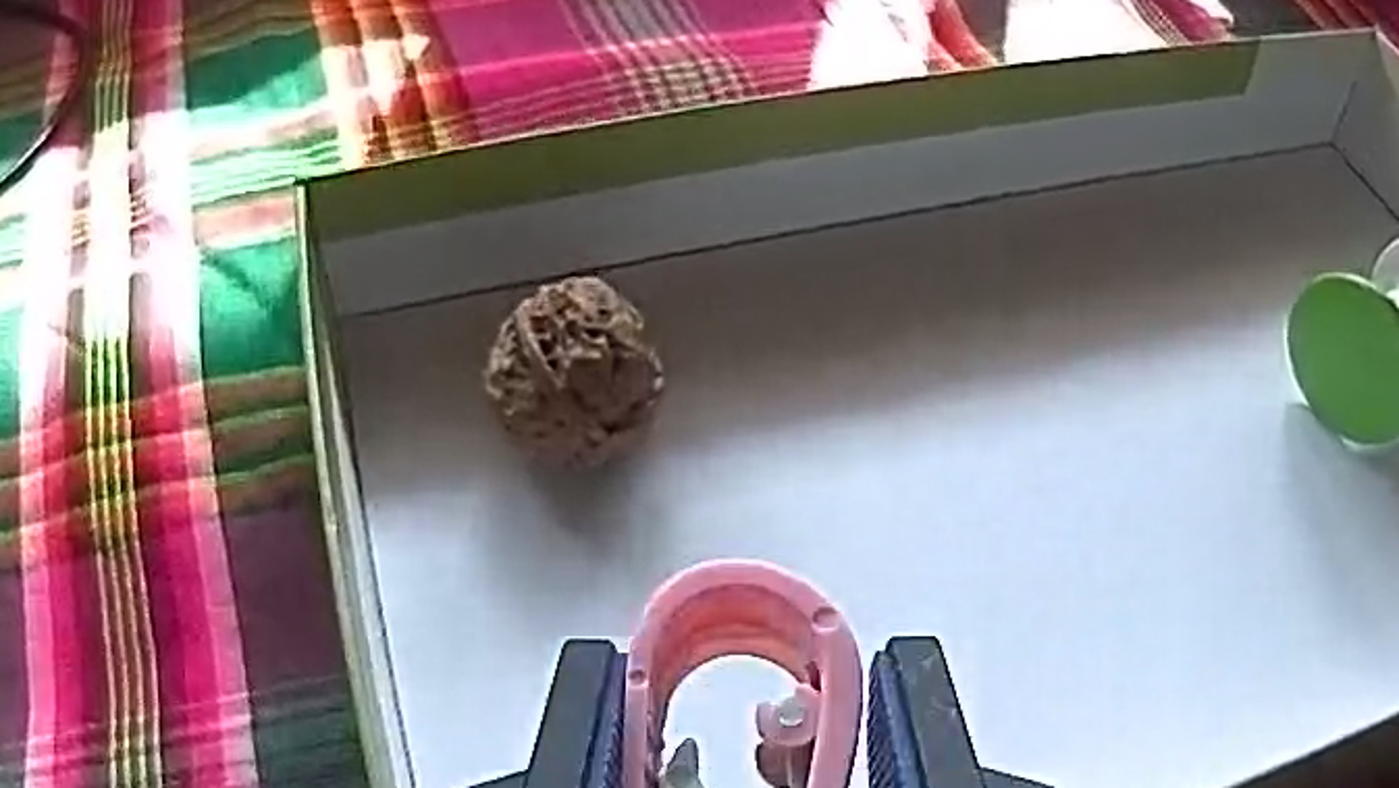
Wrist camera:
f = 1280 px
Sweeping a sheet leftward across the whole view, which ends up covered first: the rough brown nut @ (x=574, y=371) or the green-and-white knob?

the green-and-white knob

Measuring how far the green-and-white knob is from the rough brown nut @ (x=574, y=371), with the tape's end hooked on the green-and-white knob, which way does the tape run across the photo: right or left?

left

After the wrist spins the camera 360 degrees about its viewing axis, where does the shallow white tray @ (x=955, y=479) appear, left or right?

right

